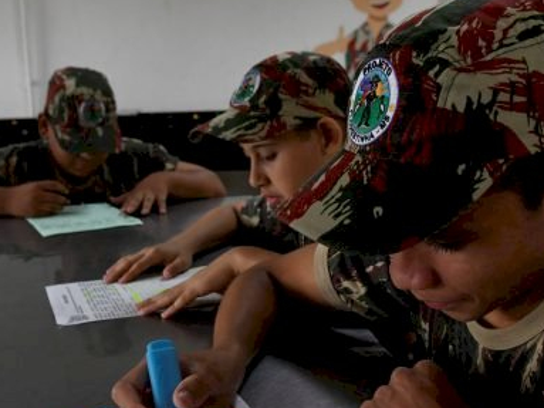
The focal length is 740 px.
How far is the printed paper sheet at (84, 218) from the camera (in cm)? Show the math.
Opposite edges: (35, 230), (137, 217)
Actual size: about 24.7 cm
Size in pixels = sqrt((137 - 35)^2 + (230 - 217)^2) = 103 px
Distance = focal length * actual size / size in pixels = 740 * 24.7 / 103 = 177.5 cm
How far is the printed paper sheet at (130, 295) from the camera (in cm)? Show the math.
Opposite edges: (53, 315), (219, 294)
Actual size: about 25.8 cm
Size in pixels = sqrt((219 - 53)^2 + (315 - 294)^2) = 167 px
Distance = focal length * actual size / size in pixels = 740 * 25.8 / 167 = 114.3 cm
